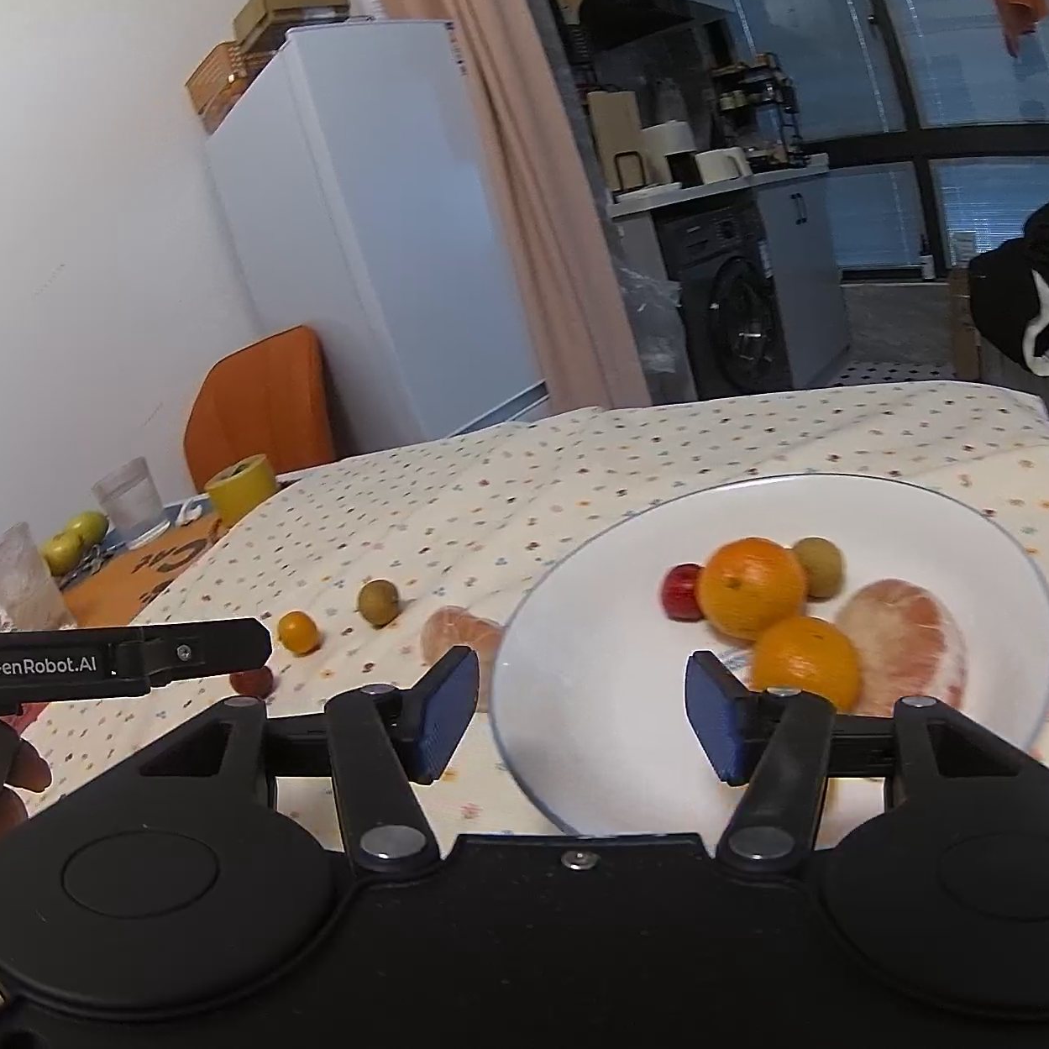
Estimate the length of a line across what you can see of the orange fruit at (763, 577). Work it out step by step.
True size ≈ 4.3 cm
Edges: (704, 613), (797, 557)
Size in the image = √((797 − 704)² + (613 − 557)²) = 109 px
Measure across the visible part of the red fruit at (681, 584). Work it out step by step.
True size ≈ 2.5 cm
Edges: (680, 564), (683, 621)
Size in the image = √((683 − 680)² + (621 − 564)²) = 57 px
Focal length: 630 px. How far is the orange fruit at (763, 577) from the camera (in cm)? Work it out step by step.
Distance = focal length × true size ÷ size in the image = 630 × 4.3 ÷ 109 = 24.9 cm
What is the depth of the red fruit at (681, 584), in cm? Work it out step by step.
Distance = focal length × true size ÷ size in the image = 630 × 2.5 ÷ 57 = 27.6 cm
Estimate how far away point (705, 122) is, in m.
2.36
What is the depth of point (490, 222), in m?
1.17
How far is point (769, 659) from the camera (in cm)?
19.6
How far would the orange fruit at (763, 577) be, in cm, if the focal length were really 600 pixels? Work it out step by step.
Distance = focal length × true size ÷ size in the image = 600 × 4.3 ÷ 109 = 23.7 cm
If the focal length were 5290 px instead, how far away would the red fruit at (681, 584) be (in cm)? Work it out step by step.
Distance = focal length × true size ÷ size in the image = 5290 × 2.5 ÷ 57 = 232.0 cm
